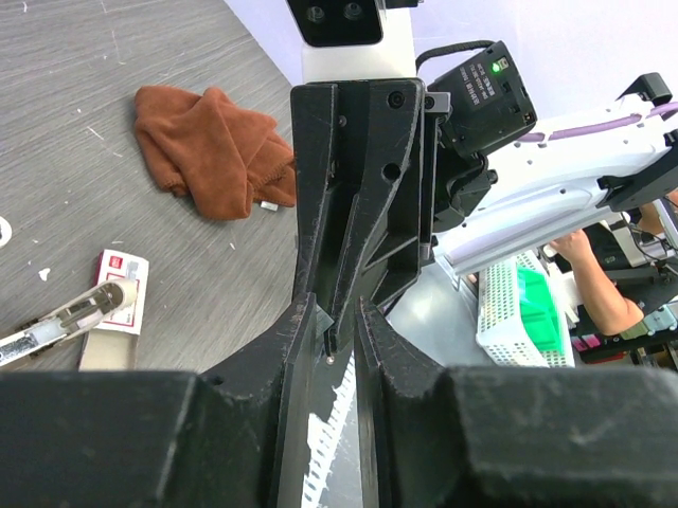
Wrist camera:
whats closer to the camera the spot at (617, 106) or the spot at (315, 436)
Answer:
the spot at (617, 106)
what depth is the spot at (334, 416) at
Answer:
around 46.8 cm
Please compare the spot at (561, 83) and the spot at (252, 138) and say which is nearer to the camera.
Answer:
the spot at (252, 138)
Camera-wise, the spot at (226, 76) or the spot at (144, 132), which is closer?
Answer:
the spot at (144, 132)
